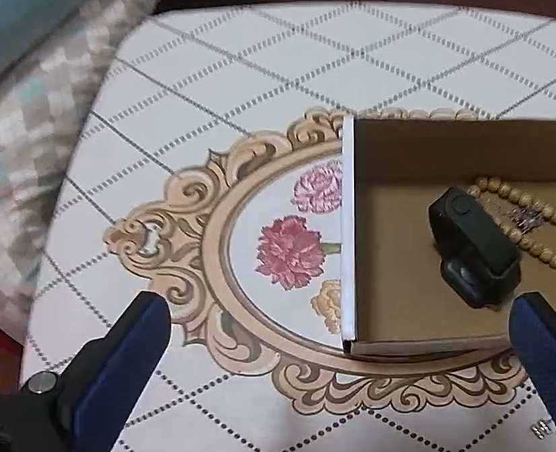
[INFO] the black wristband at [472, 246] vs the surface at [284, 63] nearer: the black wristband at [472, 246]
[INFO] the surface at [349, 421] camera range: 8.4 inches
[INFO] farther target (the surface at [191, 187], the surface at [493, 174]): the surface at [191, 187]
[INFO] nearest pick (the surface at [170, 389], the surface at [487, 29]): the surface at [170, 389]
[INFO] the surface at [5, 19] depth: 11.1 inches
[INFO] straight-line distance the black wristband at [472, 246] to the surface at [493, 174]: 3.2 inches
